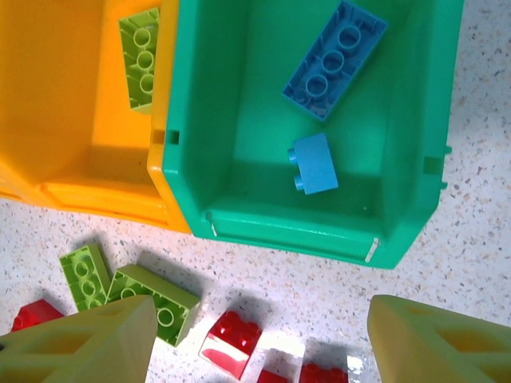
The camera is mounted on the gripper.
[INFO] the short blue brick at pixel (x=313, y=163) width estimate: 19 millimeters
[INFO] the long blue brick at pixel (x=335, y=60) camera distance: 181 millimeters
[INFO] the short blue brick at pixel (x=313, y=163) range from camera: 177 millimeters
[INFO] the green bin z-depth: 217 millimeters
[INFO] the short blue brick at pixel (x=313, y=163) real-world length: 32 millimeters
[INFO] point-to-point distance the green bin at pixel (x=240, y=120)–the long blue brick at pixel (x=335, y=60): 73 millimeters
